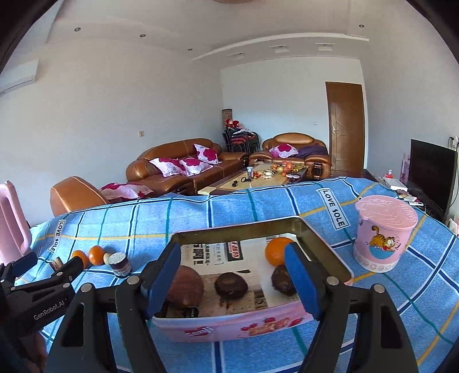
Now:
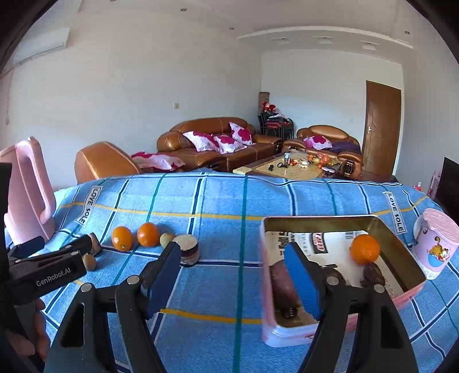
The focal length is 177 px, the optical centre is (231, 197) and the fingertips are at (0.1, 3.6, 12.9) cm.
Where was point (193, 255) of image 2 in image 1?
[123, 268]
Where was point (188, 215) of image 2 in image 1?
[126, 237]
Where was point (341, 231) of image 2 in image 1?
[260, 237]
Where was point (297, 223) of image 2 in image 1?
[208, 235]
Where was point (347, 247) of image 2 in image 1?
[264, 252]
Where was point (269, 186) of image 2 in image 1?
[190, 204]
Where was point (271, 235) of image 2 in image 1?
[187, 248]
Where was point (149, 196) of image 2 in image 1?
[98, 224]
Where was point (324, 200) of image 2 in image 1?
[243, 209]
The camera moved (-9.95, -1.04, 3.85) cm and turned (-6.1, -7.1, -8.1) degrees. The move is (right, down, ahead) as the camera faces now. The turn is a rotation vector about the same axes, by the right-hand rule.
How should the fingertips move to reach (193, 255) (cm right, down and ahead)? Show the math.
Match in image 1: (123, 268)
Lens distortion: too large to triangulate
Depth ~ 20.3 cm
Right of the camera ~ -4.6 cm
Down from the camera ~ 7.0 cm
Offset = (right, down, depth) - fingertips = (-4.6, 7.0, 20.3) - (0.1, 3.6, 12.9) = (-4.7, 3.4, 7.4) cm
Between the fingers? no
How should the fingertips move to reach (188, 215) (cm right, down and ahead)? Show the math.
Match in image 1: (126, 237)
Lens distortion: too large to triangulate
Depth ~ 27.2 cm
Right of the camera = (x - centre x) * depth / focal length = (188 - 231) * 27.2 / 177 = -6.6 cm
Down from the camera = (y - centre y) * depth / focal length = (215 - 197) * 27.2 / 177 = 2.8 cm
Offset = (right, down, depth) - fingertips = (-6.6, 2.8, 27.2) - (0.1, 3.6, 12.9) = (-6.7, -0.8, 14.3) cm
Between the fingers? no
